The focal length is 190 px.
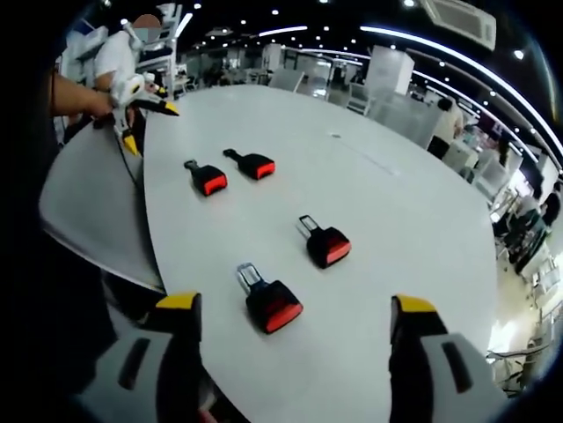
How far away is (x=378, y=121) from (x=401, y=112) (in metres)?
0.163

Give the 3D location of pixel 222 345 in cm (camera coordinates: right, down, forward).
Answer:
(-7.0, 13.8, 15.4)

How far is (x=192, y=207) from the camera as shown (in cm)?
28.5

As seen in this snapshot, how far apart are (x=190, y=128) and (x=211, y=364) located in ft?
2.205

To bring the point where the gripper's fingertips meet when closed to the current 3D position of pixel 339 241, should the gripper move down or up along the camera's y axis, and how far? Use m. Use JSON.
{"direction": "up", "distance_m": 0.028}

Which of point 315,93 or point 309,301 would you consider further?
point 315,93

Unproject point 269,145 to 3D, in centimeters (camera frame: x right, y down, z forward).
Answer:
(-4.9, -18.6, 47.3)

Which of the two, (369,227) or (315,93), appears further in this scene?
(315,93)

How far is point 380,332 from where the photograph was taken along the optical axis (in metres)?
0.178

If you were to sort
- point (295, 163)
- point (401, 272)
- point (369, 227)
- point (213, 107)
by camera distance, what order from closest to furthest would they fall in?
point (401, 272), point (369, 227), point (295, 163), point (213, 107)

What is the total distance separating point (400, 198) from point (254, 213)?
0.335m

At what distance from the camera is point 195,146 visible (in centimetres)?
44.2

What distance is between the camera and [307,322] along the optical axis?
186 millimetres

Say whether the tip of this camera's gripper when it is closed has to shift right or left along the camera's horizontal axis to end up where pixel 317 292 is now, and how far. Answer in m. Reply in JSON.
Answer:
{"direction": "right", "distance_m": 0.032}

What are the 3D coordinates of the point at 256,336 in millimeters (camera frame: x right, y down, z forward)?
(-34, 130, 168)

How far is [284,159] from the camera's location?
0.429 metres

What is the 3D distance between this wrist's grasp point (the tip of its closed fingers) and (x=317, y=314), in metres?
0.092

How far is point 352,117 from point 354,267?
3.044ft

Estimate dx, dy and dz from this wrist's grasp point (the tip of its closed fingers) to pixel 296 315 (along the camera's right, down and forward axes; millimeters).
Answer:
(6, 46, 55)

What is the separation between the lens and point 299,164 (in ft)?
1.377

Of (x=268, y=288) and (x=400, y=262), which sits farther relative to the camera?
(x=400, y=262)

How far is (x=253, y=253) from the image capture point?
242 millimetres

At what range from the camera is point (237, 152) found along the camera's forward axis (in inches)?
16.92

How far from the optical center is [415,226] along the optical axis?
1.059 ft

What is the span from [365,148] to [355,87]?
2891mm

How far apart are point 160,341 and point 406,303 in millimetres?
129

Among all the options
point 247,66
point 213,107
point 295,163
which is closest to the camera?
point 295,163
